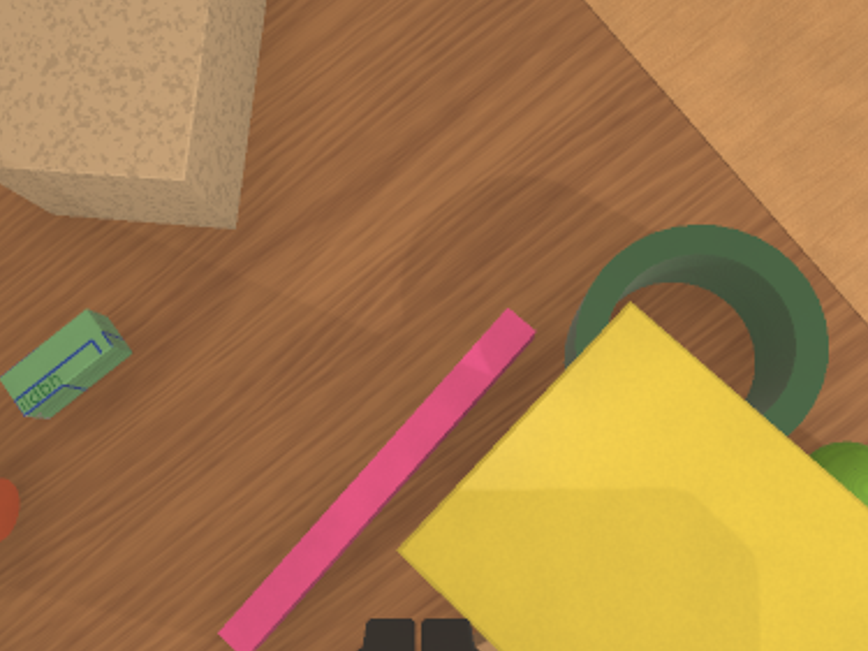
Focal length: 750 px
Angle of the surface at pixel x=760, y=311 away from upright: 0°
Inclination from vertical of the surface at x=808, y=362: 89°
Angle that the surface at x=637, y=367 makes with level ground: 0°
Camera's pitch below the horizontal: 78°
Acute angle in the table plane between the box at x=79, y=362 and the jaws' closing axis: 37°
